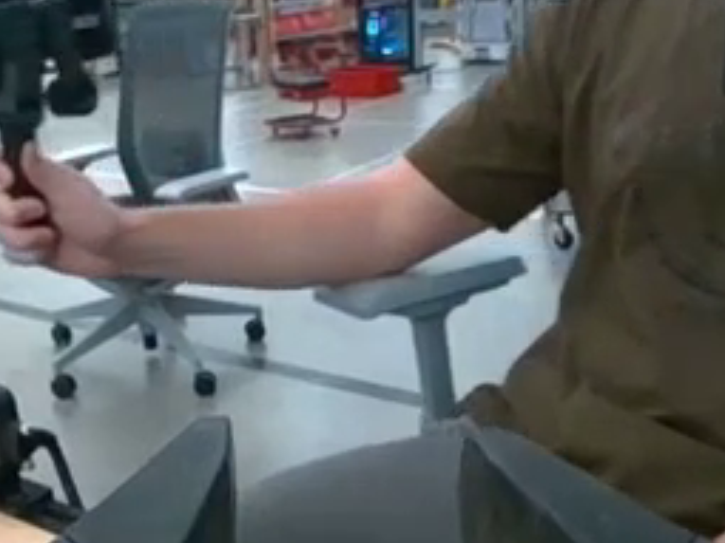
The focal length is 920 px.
the seated person at [712, 206] camera distance - 56.2 centimetres.
direct distance the surface at [137, 112]–the seated person at [712, 206] - 214.8 centimetres.
far object the surface at [717, 319] vs the surface at [137, 112] - The surface at [137, 112].
the surface at [160, 132] distance to camera - 254.4 centimetres.
measured depth of the surface at [638, 12] - 61.5 centimetres.
depth at the surface at [723, 413] - 56.3 centimetres.
the surface at [7, 439] camera distance - 42.4 centimetres.
